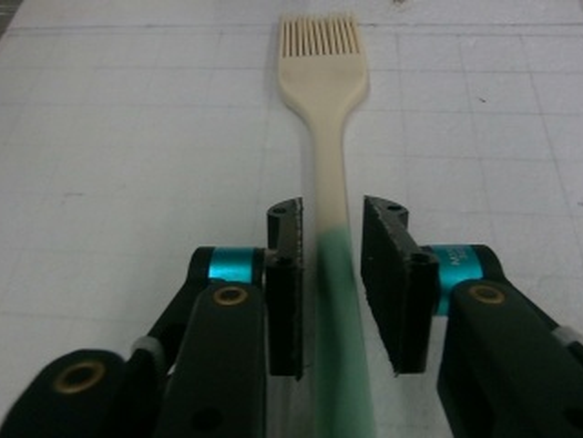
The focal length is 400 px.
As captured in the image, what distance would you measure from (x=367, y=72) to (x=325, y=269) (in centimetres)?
8.5

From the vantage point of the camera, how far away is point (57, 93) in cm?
15.4

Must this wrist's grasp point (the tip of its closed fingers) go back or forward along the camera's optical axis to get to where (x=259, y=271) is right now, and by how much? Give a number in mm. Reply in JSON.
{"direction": "back", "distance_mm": 39}

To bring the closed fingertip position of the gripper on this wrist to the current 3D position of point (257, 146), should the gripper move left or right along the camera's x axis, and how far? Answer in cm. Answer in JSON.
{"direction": "left", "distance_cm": 2.1}

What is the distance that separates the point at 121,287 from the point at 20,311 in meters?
0.029

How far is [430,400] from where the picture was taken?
0.096 meters

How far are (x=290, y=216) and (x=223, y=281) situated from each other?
2.5 centimetres

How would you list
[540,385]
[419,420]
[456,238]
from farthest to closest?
[456,238] → [419,420] → [540,385]

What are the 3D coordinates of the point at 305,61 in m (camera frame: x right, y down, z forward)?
(0.005, -0.059, 0.147)

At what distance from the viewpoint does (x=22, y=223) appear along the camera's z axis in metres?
0.128

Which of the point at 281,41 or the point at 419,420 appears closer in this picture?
the point at 419,420

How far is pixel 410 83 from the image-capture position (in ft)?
0.477

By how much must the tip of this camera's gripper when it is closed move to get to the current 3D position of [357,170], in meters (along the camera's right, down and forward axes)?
(0.012, -0.022, 0.017)

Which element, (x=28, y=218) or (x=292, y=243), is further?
(x=28, y=218)

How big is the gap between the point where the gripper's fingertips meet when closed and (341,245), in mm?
12

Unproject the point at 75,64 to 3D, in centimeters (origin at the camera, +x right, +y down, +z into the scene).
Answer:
(-8.8, -6.3, 16.1)

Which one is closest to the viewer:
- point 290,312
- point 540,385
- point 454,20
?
point 540,385

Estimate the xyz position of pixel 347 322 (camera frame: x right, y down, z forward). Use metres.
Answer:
(0.014, 0.026, 0.100)

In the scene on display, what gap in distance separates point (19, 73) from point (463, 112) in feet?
0.572

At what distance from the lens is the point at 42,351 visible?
4.26 inches

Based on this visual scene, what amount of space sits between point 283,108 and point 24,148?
9.4 cm

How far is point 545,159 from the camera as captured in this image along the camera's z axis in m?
0.127

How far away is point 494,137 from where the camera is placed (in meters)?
0.132

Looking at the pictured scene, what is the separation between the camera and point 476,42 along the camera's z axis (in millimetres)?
153

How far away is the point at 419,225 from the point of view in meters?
0.119

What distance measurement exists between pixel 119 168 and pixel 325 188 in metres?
0.071
